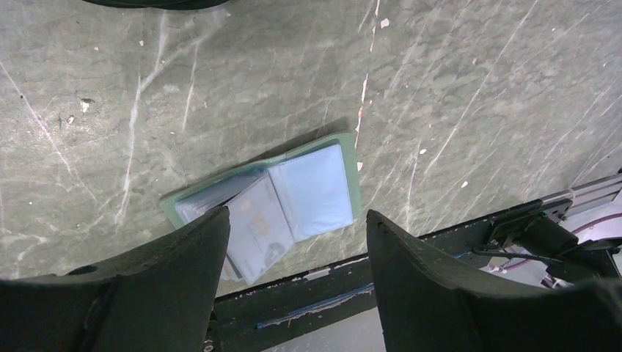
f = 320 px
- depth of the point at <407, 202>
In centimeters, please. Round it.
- Its depth is about 36 cm.
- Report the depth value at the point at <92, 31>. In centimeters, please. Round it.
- Maybe 17 cm.
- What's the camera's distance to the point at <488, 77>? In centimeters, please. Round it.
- 31 cm or so.
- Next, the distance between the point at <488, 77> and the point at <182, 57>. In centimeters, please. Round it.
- Straight line: 28 cm.
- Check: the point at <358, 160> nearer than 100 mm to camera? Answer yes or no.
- No.
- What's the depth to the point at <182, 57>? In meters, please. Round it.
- The point at <182, 57> sits about 0.19 m away.
